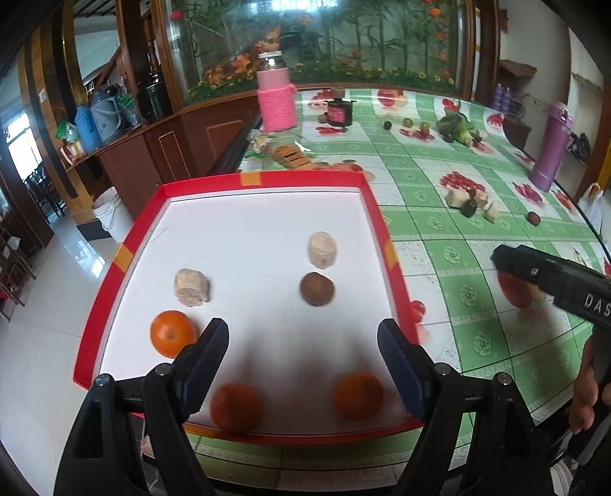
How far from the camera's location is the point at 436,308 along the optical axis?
17.5cm

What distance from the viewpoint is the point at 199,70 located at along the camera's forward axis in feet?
3.04

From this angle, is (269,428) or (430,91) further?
(430,91)

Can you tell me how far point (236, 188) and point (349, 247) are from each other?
0.514ft

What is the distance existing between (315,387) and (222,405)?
0.202ft

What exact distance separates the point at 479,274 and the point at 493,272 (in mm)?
24

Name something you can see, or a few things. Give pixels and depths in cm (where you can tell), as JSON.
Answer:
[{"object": "purple flask", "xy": [552, 147]}, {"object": "pink knitted bottle", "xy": [277, 99], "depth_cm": 40.2}, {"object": "red-rimmed white tray", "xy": [376, 214], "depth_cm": 21.9}, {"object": "brown round fruit", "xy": [317, 289], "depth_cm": 16.7}, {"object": "black jar", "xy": [340, 113], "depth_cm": 43.8}]

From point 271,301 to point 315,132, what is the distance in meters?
0.40

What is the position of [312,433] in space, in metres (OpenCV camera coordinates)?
(0.006, 0.110, 0.118)

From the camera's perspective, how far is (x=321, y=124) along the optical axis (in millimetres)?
474

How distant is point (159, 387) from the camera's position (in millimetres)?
59

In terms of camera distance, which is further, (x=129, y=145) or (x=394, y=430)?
(x=129, y=145)

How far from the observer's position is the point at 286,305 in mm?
180

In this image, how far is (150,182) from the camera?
46.70 inches

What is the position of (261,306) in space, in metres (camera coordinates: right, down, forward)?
(-0.033, 0.038, 0.179)

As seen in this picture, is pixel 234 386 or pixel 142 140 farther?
pixel 142 140

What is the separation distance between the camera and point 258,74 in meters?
0.37

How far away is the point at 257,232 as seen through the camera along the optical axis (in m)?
0.23
